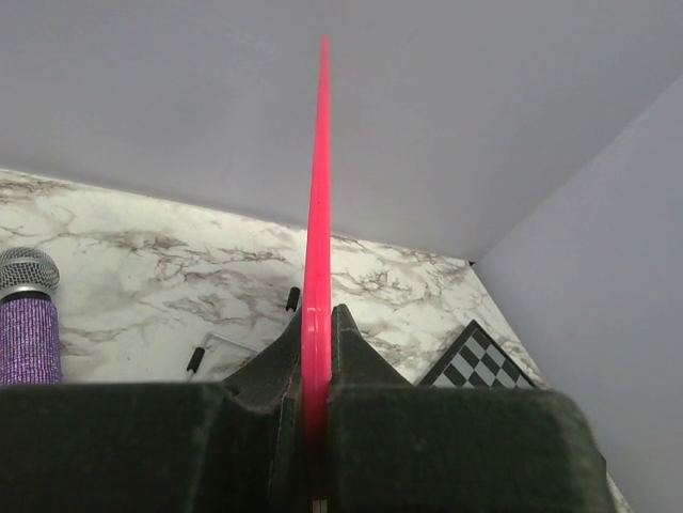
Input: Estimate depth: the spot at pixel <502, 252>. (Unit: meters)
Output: I'd estimate 0.974 meters.
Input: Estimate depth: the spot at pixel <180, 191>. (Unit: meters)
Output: I'd estimate 0.559 meters.
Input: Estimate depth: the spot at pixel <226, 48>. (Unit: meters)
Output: I'd estimate 0.439 meters.
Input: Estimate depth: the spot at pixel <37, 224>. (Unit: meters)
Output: I'd estimate 0.423 meters.
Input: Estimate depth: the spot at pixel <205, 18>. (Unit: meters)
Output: I'd estimate 0.409 meters.
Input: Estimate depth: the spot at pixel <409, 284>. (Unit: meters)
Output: I'd estimate 0.763 meters.
